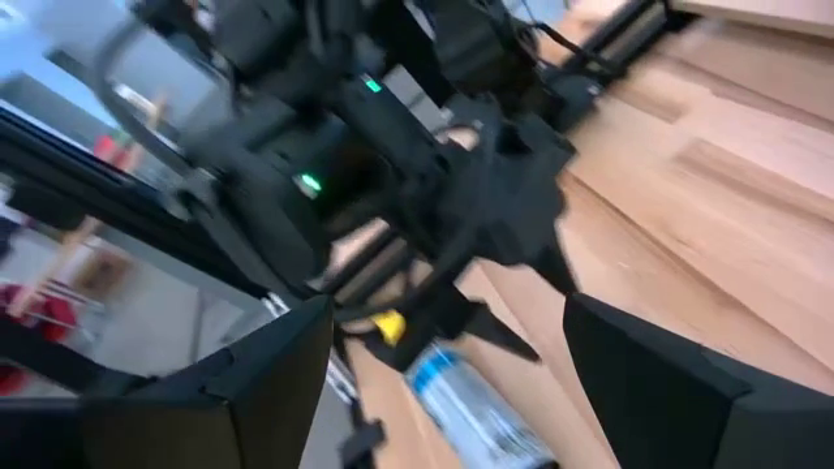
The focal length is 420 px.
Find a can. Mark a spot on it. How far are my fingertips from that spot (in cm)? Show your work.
Where the fingertips would meet: pixel (453, 309), depth ~ 10.9 cm
Can: pixel (490, 437), depth ~ 30.1 cm
Ahead = object depth - fingertip depth = 30.1 - 10.9 = 19.2 cm
Right of the fingertips ~ 4.5 cm
Down from the fingertips ~ 12.5 cm
Total distance = sqrt(ahead**2 + right**2 + down**2) = sqrt(19.2**2 + 4.5**2 + 12.5**2) = 23.3 cm
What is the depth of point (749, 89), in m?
0.369
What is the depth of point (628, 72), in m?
0.470
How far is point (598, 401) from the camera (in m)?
0.091
